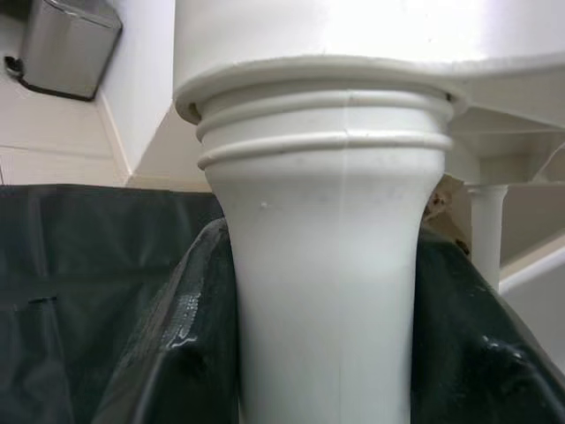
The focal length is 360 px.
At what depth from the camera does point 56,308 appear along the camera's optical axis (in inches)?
12.74

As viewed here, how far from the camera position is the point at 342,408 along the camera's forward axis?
6.4 cm

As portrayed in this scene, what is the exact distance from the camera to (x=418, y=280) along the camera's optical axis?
0.223ft

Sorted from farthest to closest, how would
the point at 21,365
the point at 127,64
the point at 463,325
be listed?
1. the point at 127,64
2. the point at 21,365
3. the point at 463,325

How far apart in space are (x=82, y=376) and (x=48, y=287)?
3.51 inches

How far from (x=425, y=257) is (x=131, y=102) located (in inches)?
39.20

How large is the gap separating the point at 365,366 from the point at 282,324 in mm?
16

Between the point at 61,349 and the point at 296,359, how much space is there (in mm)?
322

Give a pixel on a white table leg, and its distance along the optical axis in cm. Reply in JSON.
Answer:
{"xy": [321, 265], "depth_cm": 6.0}

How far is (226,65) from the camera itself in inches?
2.20

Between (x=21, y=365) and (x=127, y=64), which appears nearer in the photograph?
(x=21, y=365)

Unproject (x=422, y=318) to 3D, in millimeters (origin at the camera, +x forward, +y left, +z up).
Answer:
(65, -25, -19)

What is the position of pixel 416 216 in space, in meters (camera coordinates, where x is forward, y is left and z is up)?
(0.063, -0.023, -0.001)

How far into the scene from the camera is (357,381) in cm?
6.3

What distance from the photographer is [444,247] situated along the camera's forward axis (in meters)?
0.071

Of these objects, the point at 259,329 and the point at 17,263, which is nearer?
the point at 259,329

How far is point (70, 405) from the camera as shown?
0.283 meters

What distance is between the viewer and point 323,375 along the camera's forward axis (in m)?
0.063
